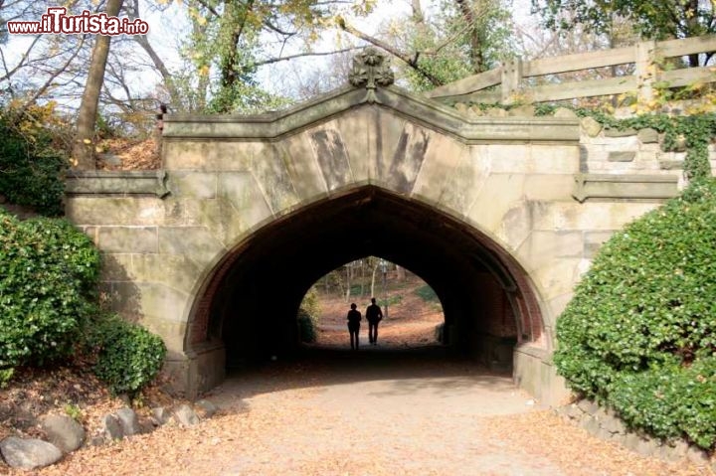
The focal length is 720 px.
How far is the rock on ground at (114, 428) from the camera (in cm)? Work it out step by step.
Edges: (112, 414), (112, 440)
Physical span ≈ 26.0 cm
Apparent span = 440 − 414 = 26 px
Distance = focal length × physical span / apparent span = 720 × 26.0 / 26 = 720.0 cm
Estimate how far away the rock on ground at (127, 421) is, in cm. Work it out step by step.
Edges: (123, 408), (134, 434)
Physical span ≈ 30.8 cm
Apparent span = √((134 − 123)² + (434 − 408)²) = 28 px
Distance = focal length × physical span / apparent span = 720 × 30.8 / 28 = 792.0 cm
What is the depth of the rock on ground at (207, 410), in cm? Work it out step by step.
Edges: (194, 408), (218, 408)
Physical span ≈ 29.9 cm
Apparent span = 218 − 194 = 24 px
Distance = focal length × physical span / apparent span = 720 × 29.9 / 24 = 897.0 cm
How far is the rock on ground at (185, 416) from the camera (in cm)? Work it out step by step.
Edges: (173, 415), (198, 415)
Physical span ≈ 28.7 cm
Apparent span = 198 − 173 = 25 px
Distance = focal length × physical span / apparent span = 720 × 28.7 / 25 = 826.6 cm
